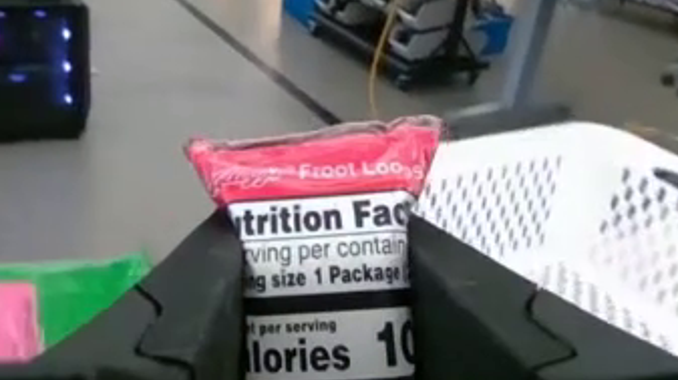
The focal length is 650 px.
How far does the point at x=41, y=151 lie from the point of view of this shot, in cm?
Estimated at 207.1cm.
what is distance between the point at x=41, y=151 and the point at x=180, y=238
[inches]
Estimated: 26.0in.
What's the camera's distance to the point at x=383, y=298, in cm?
Close to 9.1cm.
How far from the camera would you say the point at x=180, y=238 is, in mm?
I'd say 1808mm.
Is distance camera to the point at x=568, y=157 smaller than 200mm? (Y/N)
N.
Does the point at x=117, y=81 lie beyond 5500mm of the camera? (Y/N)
N.
